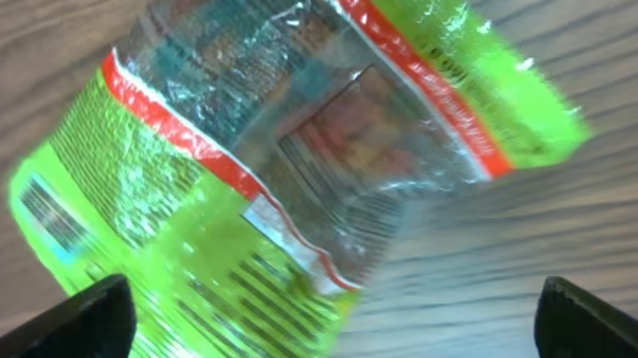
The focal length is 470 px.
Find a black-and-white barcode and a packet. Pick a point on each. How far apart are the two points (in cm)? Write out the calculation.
Black-and-white barcode: pixel (51, 213), depth ≈ 17.6 cm
Packet: pixel (242, 189), depth ≈ 17.0 cm
Offset in the image plane ≈ 7.5 cm
Depth offset = 17.6 − 17.0 = 0.6 cm
Straight-line distance = √(offset in the image plane² + depth offset²) = √(7.5² + 0.6²) = 7.5 cm
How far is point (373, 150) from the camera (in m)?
0.18
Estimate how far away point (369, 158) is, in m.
0.18
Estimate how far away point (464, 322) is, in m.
0.19
